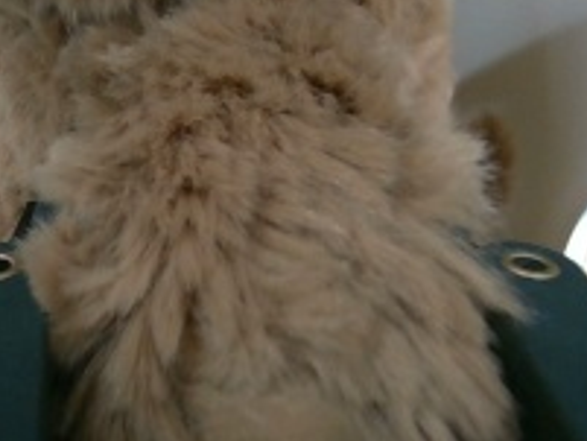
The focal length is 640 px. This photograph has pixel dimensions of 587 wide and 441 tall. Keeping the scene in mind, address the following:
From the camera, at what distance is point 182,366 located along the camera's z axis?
65mm

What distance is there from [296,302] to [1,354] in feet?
0.101

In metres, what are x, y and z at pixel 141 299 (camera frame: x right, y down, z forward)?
(-0.016, 0.008, 0.066)

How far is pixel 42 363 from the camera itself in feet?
0.201

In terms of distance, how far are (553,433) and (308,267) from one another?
27 millimetres

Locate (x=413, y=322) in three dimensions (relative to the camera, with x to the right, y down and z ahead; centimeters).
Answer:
(1.2, 1.1, 6.9)

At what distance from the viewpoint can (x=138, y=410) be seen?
62mm

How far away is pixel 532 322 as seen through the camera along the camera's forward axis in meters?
0.075

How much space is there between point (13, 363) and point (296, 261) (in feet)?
0.101

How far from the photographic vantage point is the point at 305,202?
2.81 inches

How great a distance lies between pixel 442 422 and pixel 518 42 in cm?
14.6

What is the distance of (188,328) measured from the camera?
0.215 feet

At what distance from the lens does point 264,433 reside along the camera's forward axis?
0.206ft

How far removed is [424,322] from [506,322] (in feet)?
0.034

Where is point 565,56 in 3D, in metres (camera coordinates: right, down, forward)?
(0.070, -0.043, 0.176)

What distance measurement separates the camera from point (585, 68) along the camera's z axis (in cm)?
17.3

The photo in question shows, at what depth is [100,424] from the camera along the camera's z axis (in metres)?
0.063
